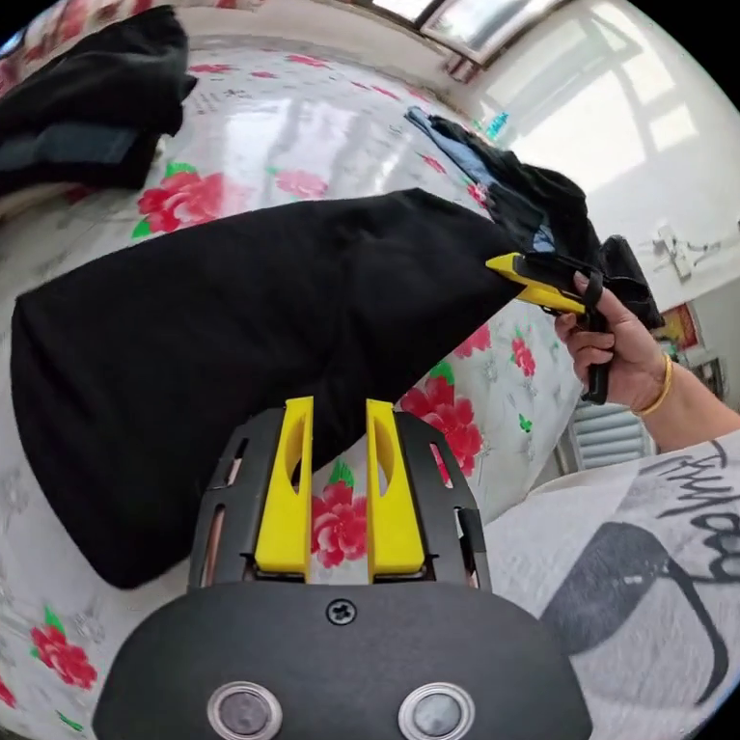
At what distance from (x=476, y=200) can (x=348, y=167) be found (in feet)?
1.32

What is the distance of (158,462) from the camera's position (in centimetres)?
14.4

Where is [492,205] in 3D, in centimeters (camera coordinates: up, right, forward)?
(46.1, 34.4, 64.8)

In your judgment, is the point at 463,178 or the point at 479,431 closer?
the point at 479,431

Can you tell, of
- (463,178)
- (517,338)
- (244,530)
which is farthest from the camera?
(463,178)

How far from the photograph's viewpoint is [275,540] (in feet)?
0.19

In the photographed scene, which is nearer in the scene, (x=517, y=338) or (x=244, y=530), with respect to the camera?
(x=244, y=530)

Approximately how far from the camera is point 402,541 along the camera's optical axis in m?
0.06

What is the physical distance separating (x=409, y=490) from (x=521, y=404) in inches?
15.97

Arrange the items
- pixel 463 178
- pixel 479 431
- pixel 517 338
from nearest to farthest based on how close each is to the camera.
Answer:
pixel 479 431
pixel 517 338
pixel 463 178

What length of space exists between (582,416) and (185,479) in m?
2.39

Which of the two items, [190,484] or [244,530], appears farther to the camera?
[190,484]

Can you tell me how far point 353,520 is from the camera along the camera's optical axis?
8.64 inches

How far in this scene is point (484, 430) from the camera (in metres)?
0.34

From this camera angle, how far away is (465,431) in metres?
0.32

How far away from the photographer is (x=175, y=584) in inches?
5.12

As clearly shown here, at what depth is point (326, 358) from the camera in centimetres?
22.7

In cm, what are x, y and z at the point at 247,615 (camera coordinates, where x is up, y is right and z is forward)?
(-4.9, -2.4, 3.6)

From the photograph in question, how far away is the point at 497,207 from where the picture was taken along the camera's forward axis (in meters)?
0.66

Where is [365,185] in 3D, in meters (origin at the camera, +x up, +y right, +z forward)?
(0.315, -0.003, 0.409)

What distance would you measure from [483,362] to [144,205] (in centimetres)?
49.6

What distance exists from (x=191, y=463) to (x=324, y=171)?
0.45 metres

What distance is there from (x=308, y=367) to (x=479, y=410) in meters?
0.24
